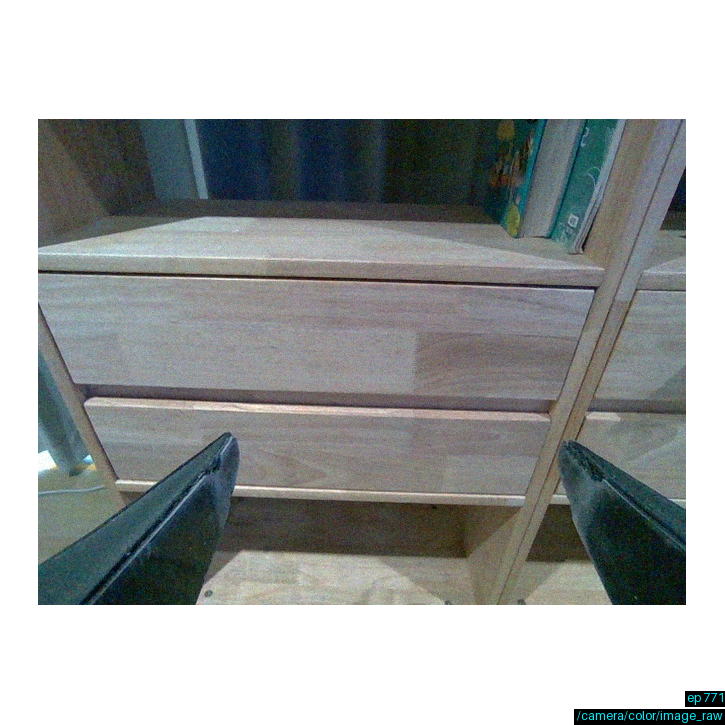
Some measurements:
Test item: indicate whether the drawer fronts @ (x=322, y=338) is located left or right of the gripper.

Looks like left.

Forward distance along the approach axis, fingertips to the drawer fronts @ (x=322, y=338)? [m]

Roughly 0.302 m ahead of the tips.

